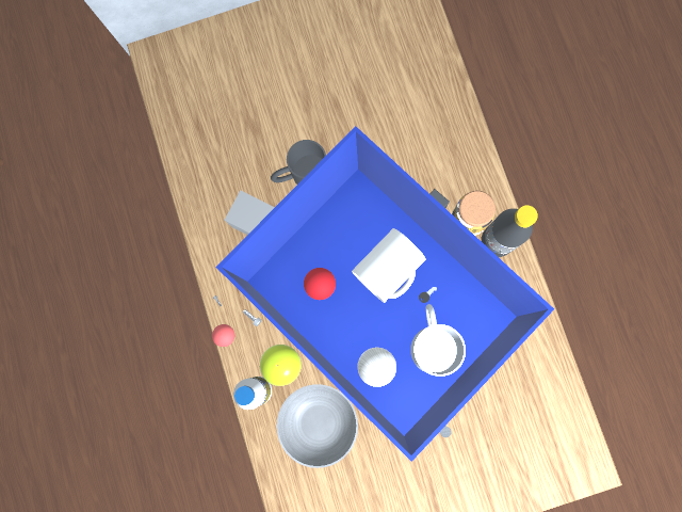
For this image, is the mug at 299,161 less than 2.1 meters away from the camera?
1. Yes
2. No
1

Give me the range from the camera to the jar at 475,211.
1. 2.5 meters
2. 1.1 meters
3. 1.7 meters
4. 3.8 meters
2

Work out how far the bottle at 509,229 is from the camera's viewpoint.
1. 1.0 meters
2. 1.9 meters
1

